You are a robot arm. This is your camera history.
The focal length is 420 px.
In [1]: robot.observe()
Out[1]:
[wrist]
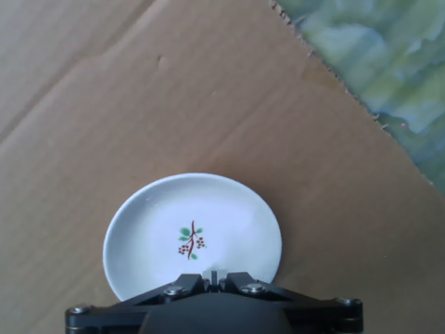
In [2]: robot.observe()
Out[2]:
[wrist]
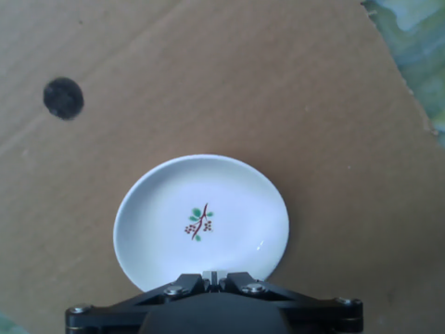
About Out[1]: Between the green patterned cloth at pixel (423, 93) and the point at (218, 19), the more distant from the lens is the green patterned cloth at pixel (423, 93).
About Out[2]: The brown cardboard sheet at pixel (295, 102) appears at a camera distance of 24 centimeters.
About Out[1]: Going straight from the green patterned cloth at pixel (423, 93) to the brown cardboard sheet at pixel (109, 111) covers 18 centimeters.
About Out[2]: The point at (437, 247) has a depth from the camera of 30 centimeters.
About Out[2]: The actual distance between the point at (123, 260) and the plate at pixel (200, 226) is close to 5 centimeters.
